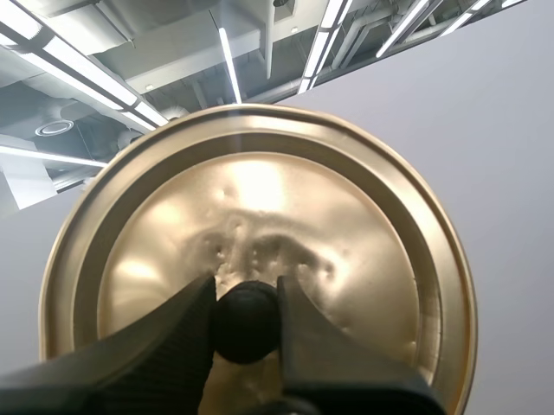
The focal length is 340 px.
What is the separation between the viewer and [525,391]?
397 millimetres

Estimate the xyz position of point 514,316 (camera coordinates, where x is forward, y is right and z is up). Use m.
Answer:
(0.386, 0.269, -0.130)

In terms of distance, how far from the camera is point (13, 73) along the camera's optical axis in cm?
194.7

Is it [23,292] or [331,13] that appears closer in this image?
[23,292]

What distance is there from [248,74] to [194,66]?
0.83 metres

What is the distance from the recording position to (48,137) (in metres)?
2.76

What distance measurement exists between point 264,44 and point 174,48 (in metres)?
0.84

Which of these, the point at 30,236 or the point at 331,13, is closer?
the point at 30,236

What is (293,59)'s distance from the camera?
361.5 cm

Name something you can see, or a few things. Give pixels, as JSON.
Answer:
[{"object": "lid", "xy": [260, 199]}]

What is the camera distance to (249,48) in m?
2.92

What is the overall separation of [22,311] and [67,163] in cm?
306.5

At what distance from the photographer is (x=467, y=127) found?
0.44 meters

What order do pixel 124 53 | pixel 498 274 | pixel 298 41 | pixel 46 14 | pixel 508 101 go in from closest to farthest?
pixel 498 274 < pixel 508 101 < pixel 46 14 < pixel 124 53 < pixel 298 41

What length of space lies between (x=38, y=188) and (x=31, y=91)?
2.471ft

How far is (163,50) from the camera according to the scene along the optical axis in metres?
2.43

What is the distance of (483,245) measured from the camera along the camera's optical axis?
0.38 metres

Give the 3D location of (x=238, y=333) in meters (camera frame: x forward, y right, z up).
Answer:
(0.115, -0.015, -0.044)
